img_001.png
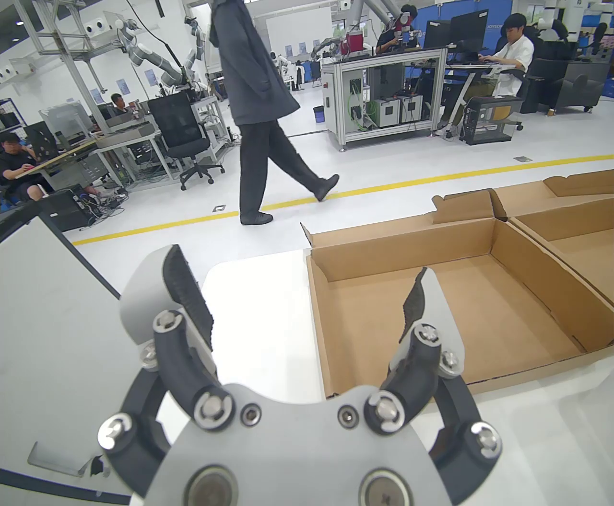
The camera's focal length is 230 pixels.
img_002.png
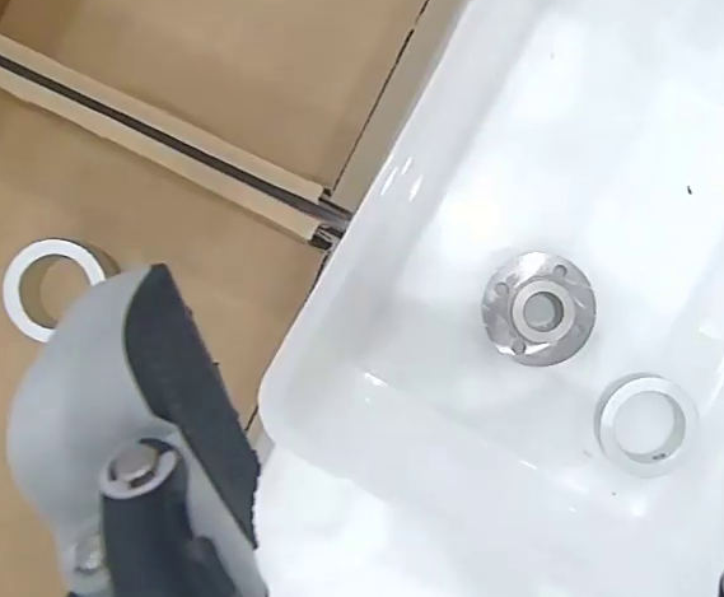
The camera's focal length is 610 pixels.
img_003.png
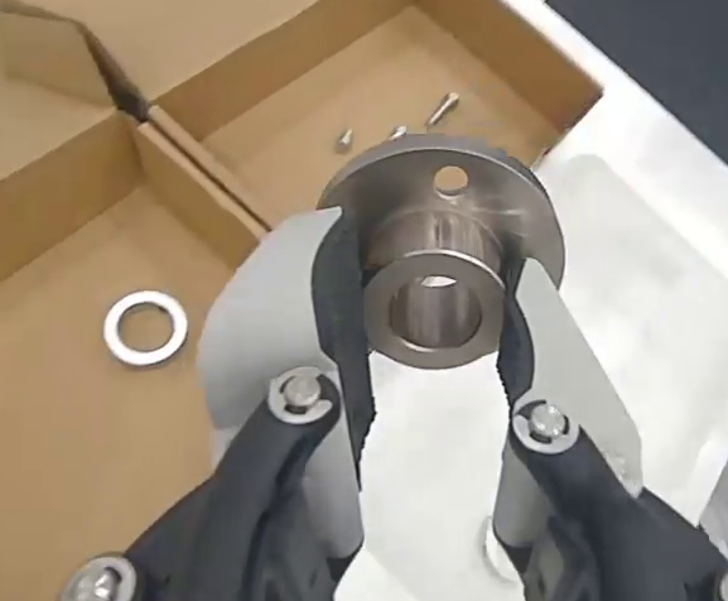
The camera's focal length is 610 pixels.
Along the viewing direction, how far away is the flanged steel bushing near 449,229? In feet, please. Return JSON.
{"value_ft": 0.4}
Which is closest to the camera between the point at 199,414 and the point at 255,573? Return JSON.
{"value": "point at 255,573"}
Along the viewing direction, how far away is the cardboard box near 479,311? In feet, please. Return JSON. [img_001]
{"value_ft": 1.0}
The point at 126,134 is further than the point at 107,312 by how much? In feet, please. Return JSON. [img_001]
{"value_ft": 8.3}
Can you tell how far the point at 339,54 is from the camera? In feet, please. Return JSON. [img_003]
{"value_ft": 1.8}
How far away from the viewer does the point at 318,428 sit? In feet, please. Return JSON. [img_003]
{"value_ft": 0.3}
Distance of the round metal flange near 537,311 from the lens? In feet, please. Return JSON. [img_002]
{"value_ft": 0.9}
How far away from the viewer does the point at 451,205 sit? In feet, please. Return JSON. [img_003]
{"value_ft": 0.4}
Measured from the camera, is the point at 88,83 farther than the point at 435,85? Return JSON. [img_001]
{"value": true}
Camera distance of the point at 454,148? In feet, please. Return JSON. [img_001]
{"value_ft": 8.1}
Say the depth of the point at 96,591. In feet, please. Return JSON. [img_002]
{"value_ft": 0.3}
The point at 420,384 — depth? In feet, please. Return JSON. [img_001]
{"value_ft": 0.2}
